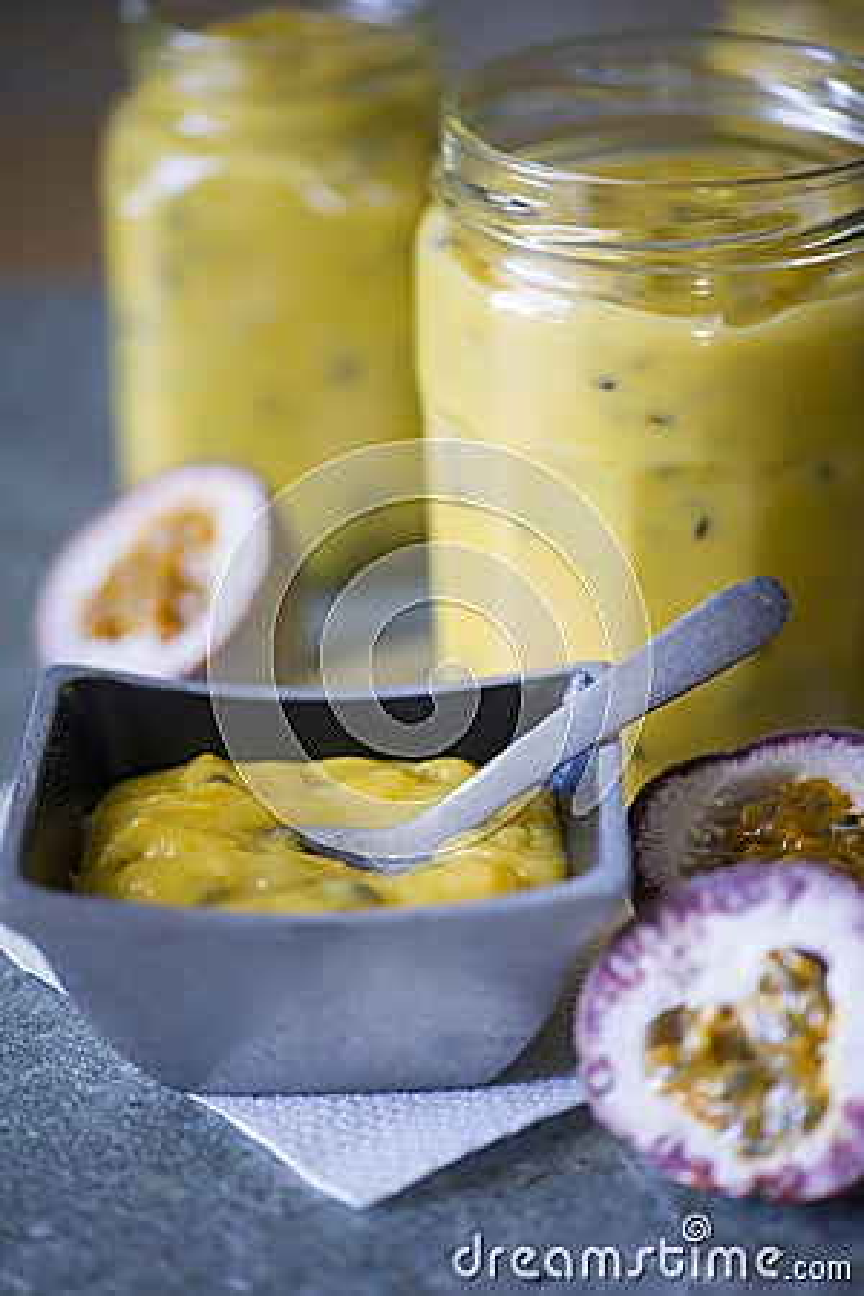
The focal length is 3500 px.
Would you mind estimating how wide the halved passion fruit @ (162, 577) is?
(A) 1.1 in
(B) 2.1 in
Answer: (B)
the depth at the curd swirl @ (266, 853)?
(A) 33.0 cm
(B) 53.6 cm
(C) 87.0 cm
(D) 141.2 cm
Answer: (B)
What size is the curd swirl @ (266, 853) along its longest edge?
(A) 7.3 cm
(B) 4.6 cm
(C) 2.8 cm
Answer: (A)
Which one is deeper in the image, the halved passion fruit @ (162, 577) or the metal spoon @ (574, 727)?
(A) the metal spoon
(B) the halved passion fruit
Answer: (B)
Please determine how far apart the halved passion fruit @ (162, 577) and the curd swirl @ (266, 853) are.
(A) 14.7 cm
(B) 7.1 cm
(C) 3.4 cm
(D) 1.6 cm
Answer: (A)
